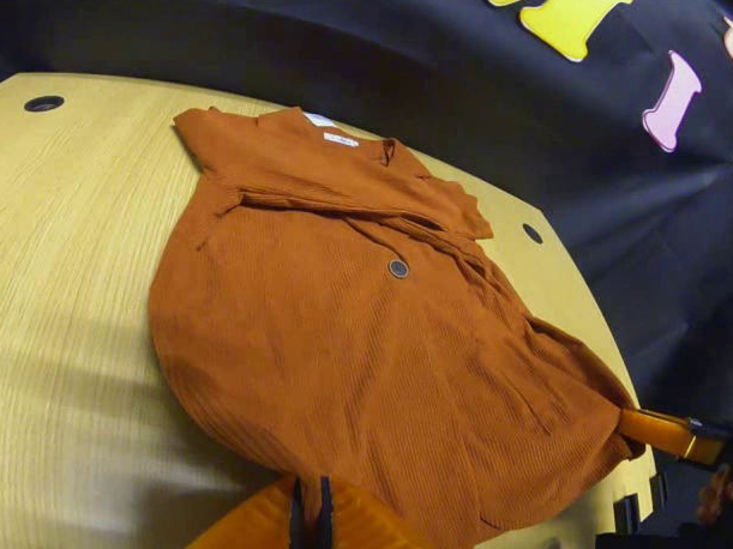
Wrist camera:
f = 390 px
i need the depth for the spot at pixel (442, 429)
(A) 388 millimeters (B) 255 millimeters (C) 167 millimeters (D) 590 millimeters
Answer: (B) 255 millimeters
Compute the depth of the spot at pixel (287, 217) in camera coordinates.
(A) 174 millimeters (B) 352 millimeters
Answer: (B) 352 millimeters
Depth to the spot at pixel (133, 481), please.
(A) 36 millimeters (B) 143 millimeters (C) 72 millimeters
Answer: (B) 143 millimeters
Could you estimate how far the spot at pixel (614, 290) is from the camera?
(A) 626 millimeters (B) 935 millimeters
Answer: (B) 935 millimeters
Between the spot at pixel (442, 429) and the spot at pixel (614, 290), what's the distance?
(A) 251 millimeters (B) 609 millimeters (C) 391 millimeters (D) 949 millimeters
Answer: (D) 949 millimeters
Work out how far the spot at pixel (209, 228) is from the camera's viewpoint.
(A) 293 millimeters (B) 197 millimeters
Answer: (A) 293 millimeters
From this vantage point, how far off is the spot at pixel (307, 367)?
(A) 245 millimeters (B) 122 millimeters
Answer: (A) 245 millimeters
